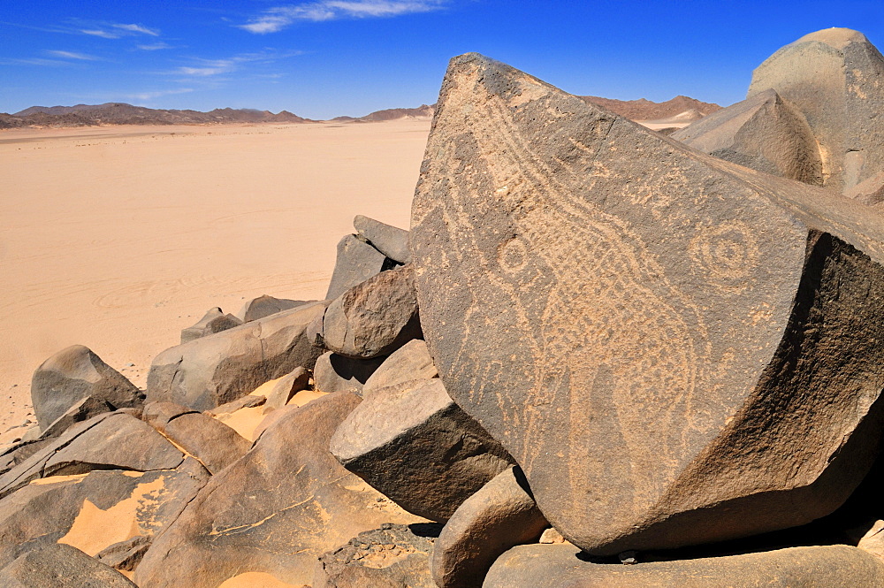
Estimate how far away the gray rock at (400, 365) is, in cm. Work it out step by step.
Edge pixels: (362, 390), (436, 368)
Real size ≈ 36.5 cm
Apparent size = sqrt((436 - 362)^2 + (390 - 368)^2) = 77 px
Focal length ≈ 660 px
Depth = focal length * real size / apparent size = 660 * 36.5 / 77 = 312.9 cm
